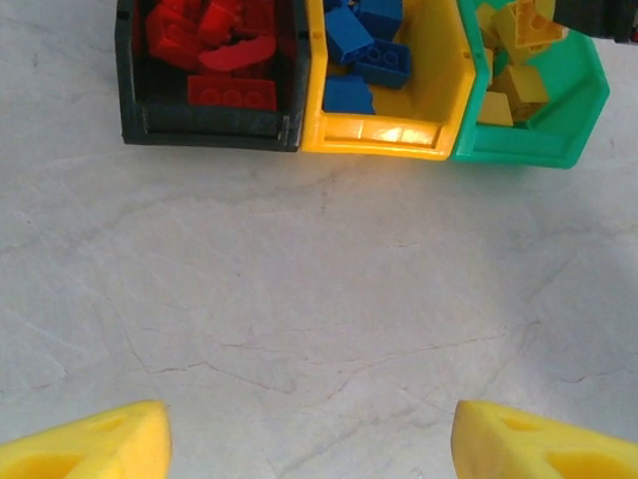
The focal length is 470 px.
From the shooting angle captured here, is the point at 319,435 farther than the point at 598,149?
No

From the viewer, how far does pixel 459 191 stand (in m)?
0.399

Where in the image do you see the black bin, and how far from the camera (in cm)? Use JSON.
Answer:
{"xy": [209, 124], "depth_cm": 31.7}

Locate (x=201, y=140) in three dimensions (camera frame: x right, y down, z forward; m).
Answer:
(-0.081, -0.067, 0.319)

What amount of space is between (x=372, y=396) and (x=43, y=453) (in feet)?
0.904

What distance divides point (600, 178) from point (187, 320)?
1.308ft

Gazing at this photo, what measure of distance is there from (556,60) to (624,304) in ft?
0.723

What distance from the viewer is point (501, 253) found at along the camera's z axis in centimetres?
38.9

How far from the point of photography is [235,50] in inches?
13.65

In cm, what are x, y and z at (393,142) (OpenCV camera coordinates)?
(5.6, -7.3, 35.3)

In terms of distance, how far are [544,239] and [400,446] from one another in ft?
0.715

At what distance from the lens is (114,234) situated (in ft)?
1.023

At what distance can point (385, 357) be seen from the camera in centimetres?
33.3

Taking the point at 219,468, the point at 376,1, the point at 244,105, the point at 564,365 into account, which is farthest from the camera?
the point at 376,1

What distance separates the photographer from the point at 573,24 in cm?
29.7

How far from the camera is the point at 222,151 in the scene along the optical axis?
13.92 inches

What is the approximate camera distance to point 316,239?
0.350 meters

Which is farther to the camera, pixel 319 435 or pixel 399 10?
pixel 399 10

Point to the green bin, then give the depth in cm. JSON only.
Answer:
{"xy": [523, 142], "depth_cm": 38.1}

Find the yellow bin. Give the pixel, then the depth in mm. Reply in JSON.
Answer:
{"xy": [374, 136], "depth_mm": 347}
